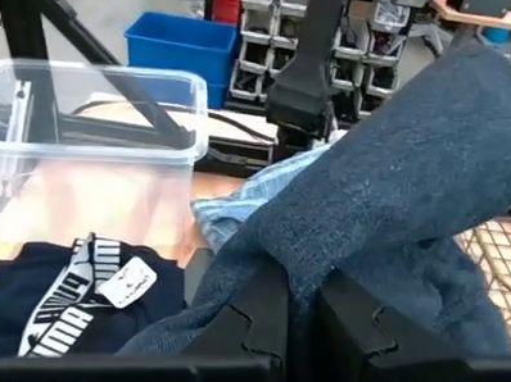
(1) Does the white tag at (x=132, y=281) come before or after the image centre in a right-to-left scan?
Solution: After
(2) Reading the photo right to left like a line of Arabic text, do you come to the white tag at (x=132, y=281) after or before the photo's centre?
Solution: After
